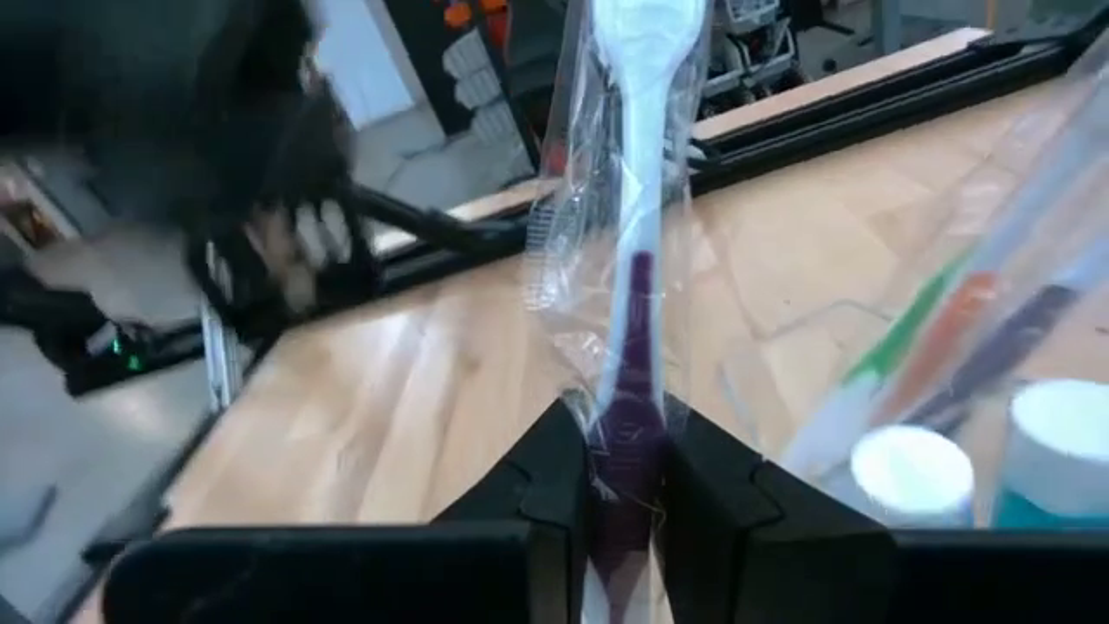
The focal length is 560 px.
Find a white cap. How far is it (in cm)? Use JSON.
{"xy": [1057, 456], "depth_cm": 11.2}
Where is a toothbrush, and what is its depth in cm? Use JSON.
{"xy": [645, 28], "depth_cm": 9.0}
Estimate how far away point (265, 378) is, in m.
0.495
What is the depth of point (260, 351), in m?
0.548
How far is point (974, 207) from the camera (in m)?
0.325
